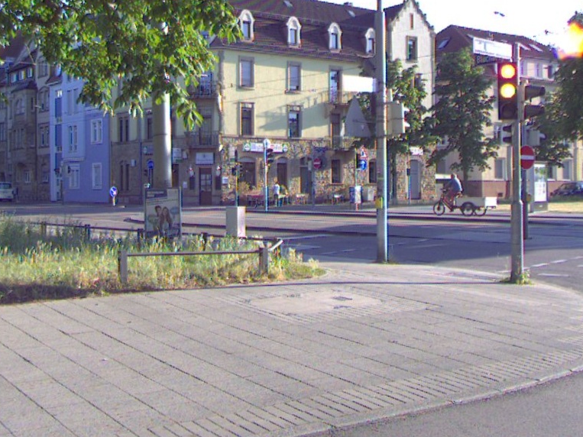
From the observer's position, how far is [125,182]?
6173cm

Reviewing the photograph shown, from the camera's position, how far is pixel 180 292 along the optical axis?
27.4ft

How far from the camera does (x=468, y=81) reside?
50.7 meters

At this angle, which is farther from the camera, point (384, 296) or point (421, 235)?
point (421, 235)

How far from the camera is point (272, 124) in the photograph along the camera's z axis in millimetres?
58164

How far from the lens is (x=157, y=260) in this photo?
10.4 meters

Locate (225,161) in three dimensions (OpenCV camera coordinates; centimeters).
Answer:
(-503, -407, 5561)

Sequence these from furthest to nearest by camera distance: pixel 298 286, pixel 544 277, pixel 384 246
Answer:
1. pixel 384 246
2. pixel 544 277
3. pixel 298 286

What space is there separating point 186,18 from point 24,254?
14.2 feet

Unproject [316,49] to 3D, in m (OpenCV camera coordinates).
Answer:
(1.90, -13.04, 60.26)

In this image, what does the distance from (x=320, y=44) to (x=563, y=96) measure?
2024cm

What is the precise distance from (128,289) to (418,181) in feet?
201

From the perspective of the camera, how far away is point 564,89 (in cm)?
6427

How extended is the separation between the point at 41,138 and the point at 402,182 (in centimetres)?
3672

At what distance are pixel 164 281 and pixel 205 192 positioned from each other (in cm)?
4706

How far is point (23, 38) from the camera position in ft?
39.9

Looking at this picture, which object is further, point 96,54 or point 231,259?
point 96,54

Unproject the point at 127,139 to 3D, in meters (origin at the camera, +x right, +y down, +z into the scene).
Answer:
(-13.70, -6.32, 61.42)

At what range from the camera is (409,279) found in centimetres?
1032

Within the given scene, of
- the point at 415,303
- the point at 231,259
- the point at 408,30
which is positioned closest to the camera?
the point at 415,303

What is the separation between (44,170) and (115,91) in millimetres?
67597

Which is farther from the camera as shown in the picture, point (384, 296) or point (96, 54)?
point (96, 54)

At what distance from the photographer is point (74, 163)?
228ft
